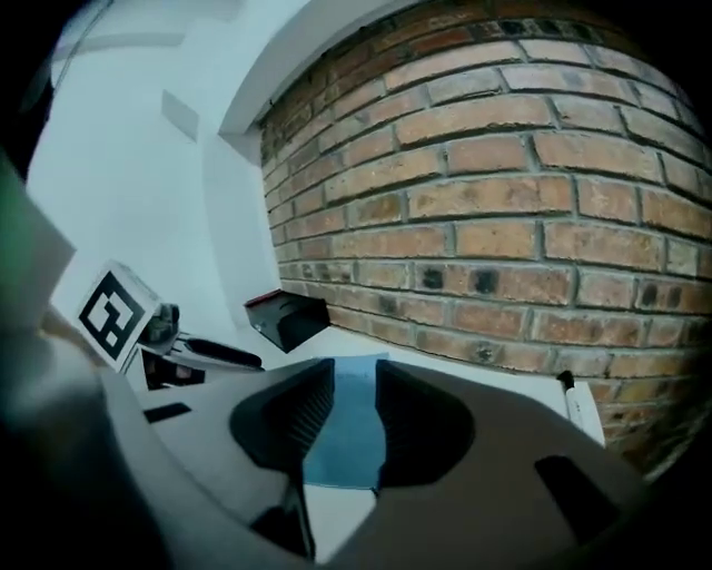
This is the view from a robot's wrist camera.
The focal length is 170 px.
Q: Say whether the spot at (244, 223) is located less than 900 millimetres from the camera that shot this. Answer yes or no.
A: Yes.
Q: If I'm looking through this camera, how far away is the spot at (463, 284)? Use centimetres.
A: 22.4 centimetres.
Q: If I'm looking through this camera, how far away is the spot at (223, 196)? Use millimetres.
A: 418 millimetres.
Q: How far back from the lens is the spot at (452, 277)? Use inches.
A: 9.2 inches.
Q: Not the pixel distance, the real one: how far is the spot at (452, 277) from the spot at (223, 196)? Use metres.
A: 0.646 metres.
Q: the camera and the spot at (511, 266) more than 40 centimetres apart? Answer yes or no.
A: No.
